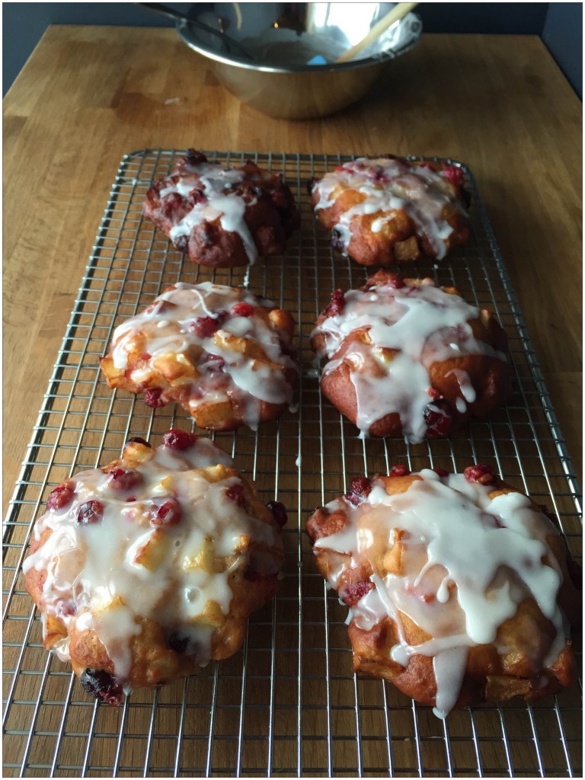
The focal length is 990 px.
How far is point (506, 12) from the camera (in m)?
1.051
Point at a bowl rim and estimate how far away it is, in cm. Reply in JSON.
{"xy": [294, 69], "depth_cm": 80.2}
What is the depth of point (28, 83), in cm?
94.6
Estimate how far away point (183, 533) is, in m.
0.510
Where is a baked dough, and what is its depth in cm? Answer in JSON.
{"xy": [151, 563], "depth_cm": 49.8}
